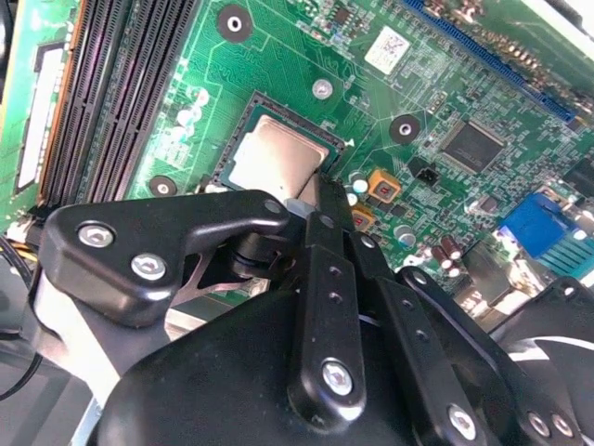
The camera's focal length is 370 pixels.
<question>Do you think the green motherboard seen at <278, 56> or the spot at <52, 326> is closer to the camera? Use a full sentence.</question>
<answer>In the comparison between the green motherboard seen at <278, 56> and the spot at <52, 326>, the closer to the camera is the spot at <52, 326>.</answer>
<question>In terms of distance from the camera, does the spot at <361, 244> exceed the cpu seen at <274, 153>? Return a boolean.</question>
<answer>false</answer>
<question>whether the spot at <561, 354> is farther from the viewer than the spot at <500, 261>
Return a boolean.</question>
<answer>false</answer>
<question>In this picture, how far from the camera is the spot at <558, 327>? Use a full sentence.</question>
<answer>Seen from the camera, the spot at <558, 327> lies at a depth of 0.121 meters.</answer>
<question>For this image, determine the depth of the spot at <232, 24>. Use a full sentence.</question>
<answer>The z-distance from the camera to the spot at <232, 24> is 0.129 meters.</answer>
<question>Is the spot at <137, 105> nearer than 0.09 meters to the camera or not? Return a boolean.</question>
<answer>false</answer>
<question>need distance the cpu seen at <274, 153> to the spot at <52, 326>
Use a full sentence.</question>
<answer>Measured point to point, the cpu seen at <274, 153> and the spot at <52, 326> are 0.097 meters apart.</answer>
